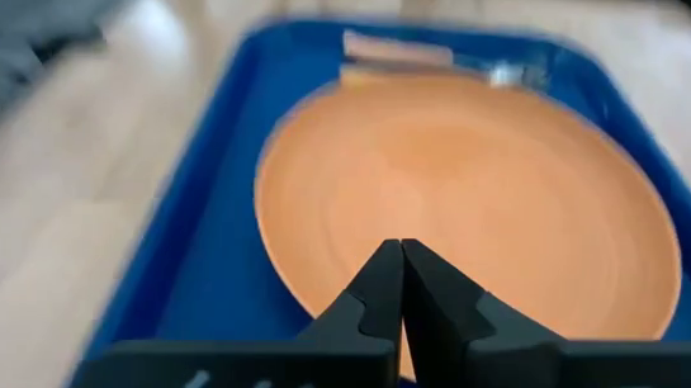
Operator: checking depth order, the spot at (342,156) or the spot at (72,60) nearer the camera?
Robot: the spot at (342,156)
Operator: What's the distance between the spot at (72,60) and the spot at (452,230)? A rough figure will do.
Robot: 37cm
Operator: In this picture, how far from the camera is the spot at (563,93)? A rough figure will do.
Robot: 38cm
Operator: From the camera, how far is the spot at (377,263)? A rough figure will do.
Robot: 9cm
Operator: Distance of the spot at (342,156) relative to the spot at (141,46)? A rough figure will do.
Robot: 26cm
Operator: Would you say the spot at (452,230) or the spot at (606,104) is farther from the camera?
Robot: the spot at (606,104)
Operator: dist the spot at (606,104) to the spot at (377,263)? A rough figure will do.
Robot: 36cm
